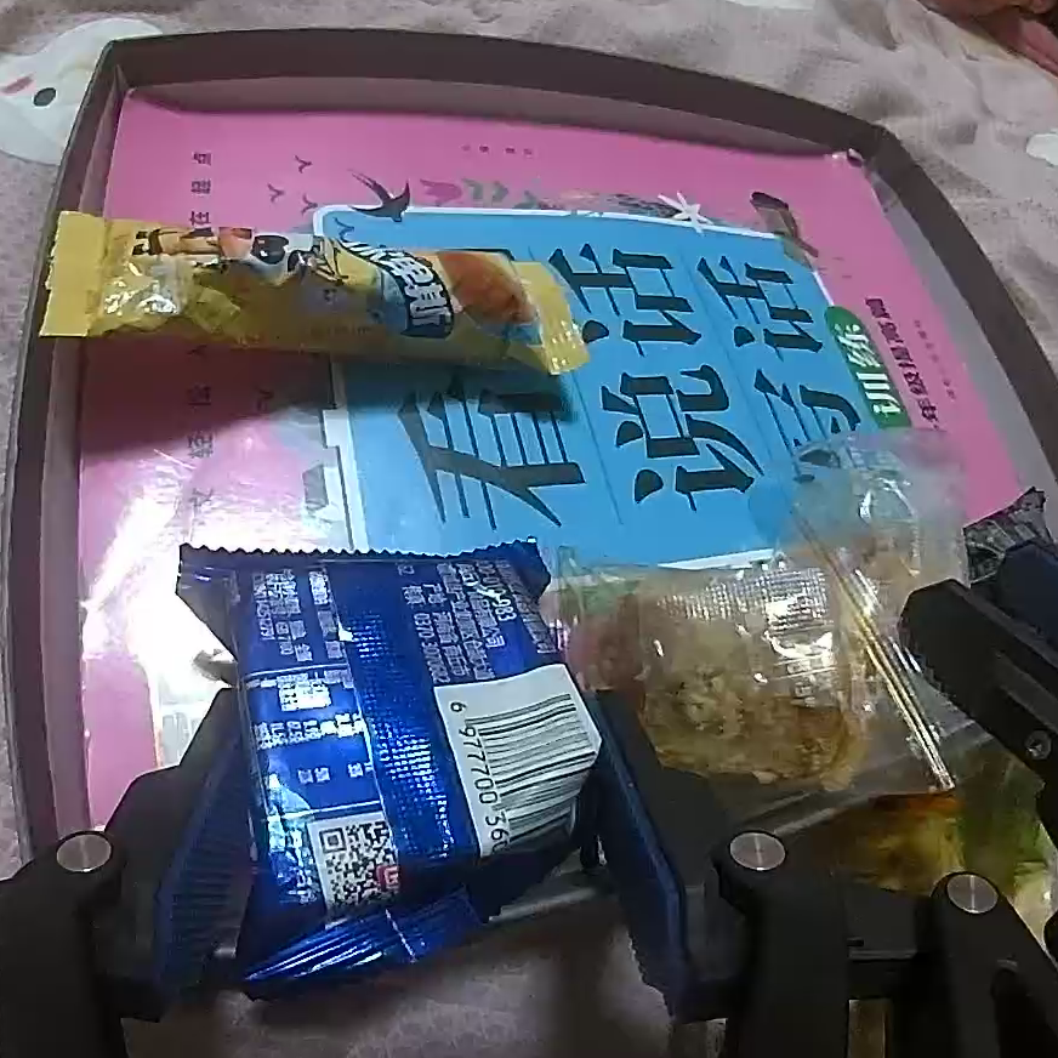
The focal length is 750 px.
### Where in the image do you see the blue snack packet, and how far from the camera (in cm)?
column 397, row 655, 11 cm

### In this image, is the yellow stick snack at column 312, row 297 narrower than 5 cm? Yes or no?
yes

